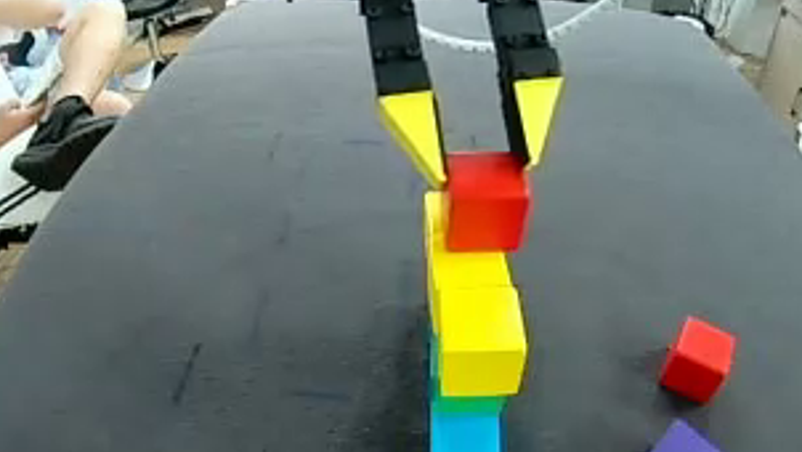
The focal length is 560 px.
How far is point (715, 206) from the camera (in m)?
0.396
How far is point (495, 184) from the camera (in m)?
0.209
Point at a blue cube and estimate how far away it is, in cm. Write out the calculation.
Pixel: (463, 437)
Opposite edges: (431, 446), (500, 446)
Size in pixels = 500 - 431 = 69 px
Real size ≈ 3.0 cm
Distance from the camera = focal length * real size / size in pixels = 560 * 3.0 / 69 = 24.3 cm
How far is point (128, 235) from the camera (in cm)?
36.9
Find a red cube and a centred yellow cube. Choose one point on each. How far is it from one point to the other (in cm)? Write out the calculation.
Red cube: at (487, 184), depth ≈ 20.9 cm
Centred yellow cube: at (481, 331), depth ≈ 20.1 cm
Offset across the image ≈ 5.5 cm
Depth offset = 20.9 - 20.1 = 0.8 cm
Total distance = sqrt(offset across the image^2 + depth offset^2) = sqrt(5.5^2 + 0.8^2) = 5.6 cm
